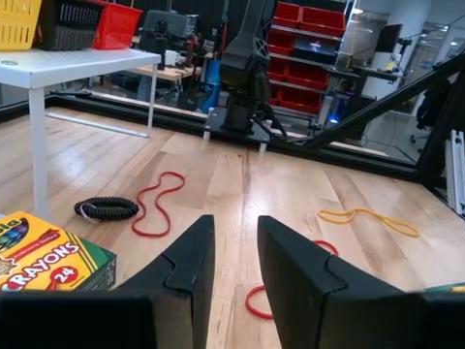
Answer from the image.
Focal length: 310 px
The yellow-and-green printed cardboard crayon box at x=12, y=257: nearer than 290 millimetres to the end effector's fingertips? yes
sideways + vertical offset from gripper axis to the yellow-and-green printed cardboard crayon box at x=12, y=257 139 millimetres to the left, 63 millimetres down
